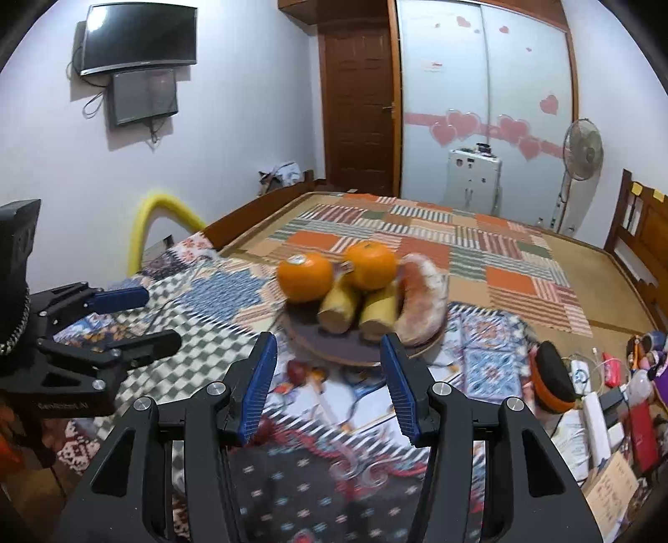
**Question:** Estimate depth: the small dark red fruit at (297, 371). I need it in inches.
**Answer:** Roughly 9 in

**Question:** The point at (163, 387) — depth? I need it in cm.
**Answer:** Roughly 22 cm

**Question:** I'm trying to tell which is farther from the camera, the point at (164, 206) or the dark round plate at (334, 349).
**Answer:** The point at (164, 206)

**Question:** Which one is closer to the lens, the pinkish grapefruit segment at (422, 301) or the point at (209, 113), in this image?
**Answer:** The pinkish grapefruit segment at (422, 301)

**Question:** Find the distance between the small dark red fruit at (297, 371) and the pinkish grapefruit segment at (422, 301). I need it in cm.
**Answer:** Roughly 15 cm

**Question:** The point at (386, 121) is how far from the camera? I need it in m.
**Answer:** Roughly 2.26 m

